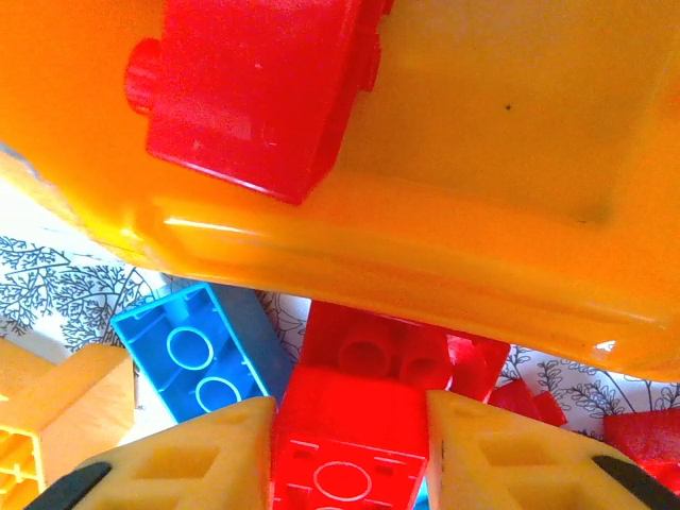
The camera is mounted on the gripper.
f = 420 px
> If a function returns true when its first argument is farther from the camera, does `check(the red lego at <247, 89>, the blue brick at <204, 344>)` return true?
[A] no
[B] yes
A
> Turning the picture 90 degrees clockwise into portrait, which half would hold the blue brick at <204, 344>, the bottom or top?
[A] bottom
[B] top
B
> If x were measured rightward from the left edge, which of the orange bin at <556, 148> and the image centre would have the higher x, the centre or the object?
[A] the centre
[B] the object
B
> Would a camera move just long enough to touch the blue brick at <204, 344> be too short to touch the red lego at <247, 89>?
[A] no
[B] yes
A
